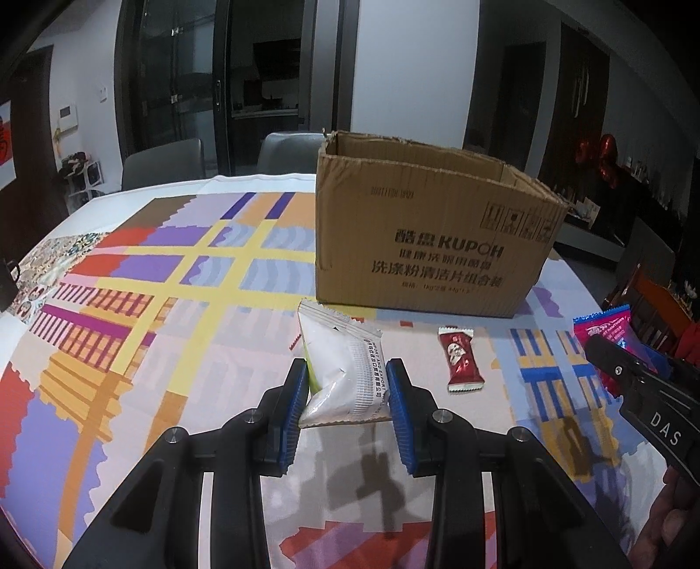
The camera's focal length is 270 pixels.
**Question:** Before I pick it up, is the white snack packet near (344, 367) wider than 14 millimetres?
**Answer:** yes

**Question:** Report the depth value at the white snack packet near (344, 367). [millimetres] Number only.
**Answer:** 103

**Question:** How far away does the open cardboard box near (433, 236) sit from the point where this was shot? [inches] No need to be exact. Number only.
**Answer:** 8

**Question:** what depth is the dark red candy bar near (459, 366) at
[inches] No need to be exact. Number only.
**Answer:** 8

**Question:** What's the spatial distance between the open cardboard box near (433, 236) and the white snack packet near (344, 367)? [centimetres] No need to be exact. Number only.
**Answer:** 15

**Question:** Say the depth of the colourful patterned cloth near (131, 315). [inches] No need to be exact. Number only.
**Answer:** 10

